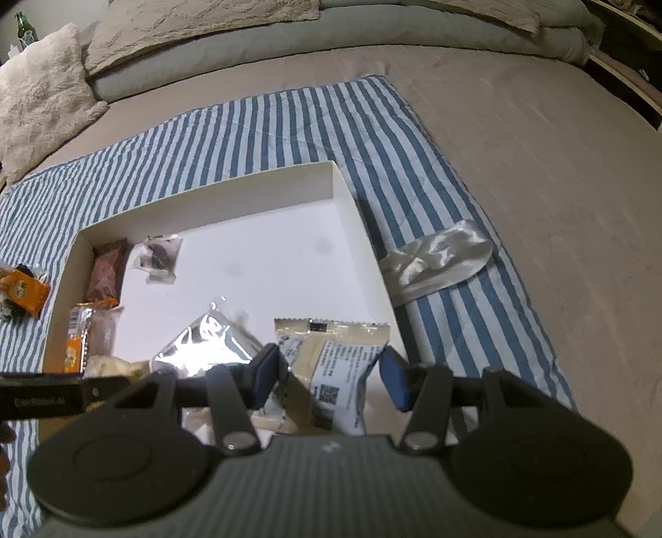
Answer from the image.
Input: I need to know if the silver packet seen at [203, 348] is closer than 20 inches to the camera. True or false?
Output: True
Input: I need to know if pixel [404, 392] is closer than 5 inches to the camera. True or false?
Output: True
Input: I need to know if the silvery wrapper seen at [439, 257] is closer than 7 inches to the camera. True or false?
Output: False
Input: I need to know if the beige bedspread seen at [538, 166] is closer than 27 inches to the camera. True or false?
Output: True
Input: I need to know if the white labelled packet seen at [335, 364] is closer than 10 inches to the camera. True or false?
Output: True
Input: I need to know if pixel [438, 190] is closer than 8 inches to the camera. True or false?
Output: False
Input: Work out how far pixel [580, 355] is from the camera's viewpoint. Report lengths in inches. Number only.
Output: 8.3
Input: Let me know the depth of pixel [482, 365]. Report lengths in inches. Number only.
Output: 8.0
